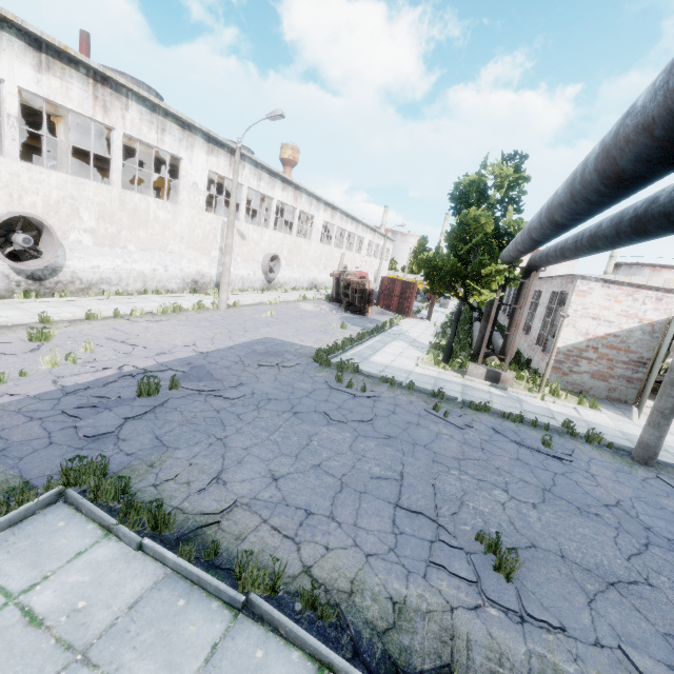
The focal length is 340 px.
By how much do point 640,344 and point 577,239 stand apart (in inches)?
425

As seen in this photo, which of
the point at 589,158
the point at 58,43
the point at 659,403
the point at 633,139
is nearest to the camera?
the point at 633,139

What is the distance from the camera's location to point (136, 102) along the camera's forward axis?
1648cm

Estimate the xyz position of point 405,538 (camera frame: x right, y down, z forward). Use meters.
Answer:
(1.03, 3.01, 5.03)

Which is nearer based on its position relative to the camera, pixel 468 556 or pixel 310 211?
pixel 468 556

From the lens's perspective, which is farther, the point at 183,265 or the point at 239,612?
the point at 183,265

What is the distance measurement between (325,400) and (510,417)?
18.7 feet

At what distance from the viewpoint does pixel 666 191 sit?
3.82 m

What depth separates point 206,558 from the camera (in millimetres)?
4137

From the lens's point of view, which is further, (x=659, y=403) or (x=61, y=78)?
(x=61, y=78)

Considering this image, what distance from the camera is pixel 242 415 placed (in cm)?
779

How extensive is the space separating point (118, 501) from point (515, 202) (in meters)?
16.2

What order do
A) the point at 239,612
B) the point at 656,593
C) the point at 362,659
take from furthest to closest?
the point at 656,593 → the point at 239,612 → the point at 362,659

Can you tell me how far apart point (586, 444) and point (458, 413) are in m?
3.55

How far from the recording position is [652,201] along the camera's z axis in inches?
159

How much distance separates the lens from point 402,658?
342 centimetres

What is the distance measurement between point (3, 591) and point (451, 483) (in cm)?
645

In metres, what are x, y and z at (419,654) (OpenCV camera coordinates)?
(0.85, 3.26, 3.46)

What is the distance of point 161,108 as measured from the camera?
698 inches

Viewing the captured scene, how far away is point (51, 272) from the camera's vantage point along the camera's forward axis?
48.9 feet

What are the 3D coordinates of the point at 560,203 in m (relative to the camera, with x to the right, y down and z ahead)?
(2.74, -1.63, 4.12)

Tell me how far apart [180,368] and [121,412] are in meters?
2.87

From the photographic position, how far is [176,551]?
4.18m
